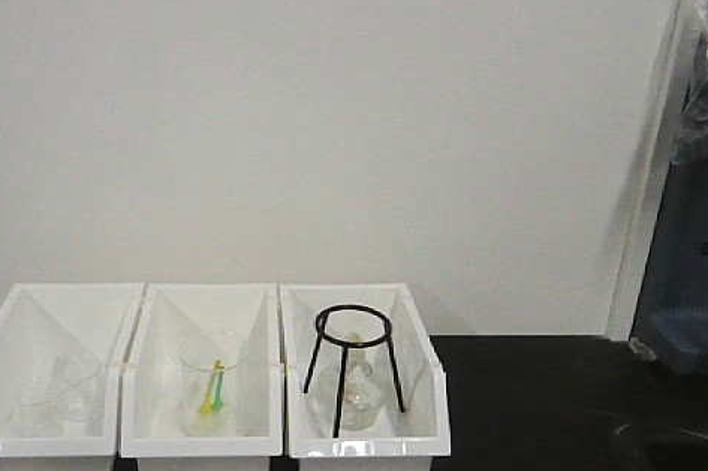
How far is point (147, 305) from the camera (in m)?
0.854
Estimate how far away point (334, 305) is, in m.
0.883
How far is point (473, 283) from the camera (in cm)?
95.7
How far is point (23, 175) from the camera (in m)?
0.891
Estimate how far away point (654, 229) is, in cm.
90.8
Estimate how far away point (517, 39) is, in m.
0.840
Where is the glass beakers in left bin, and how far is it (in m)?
(44, 399), 0.853 m
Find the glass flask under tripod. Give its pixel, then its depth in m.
(354, 399), 0.820 m
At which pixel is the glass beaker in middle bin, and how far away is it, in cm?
(211, 393), 83.3 cm
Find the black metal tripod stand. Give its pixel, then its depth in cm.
(322, 319), 88.8 cm
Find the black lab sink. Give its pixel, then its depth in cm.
(627, 446), 78.5 cm
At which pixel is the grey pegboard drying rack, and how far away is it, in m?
(693, 311), 0.939 m
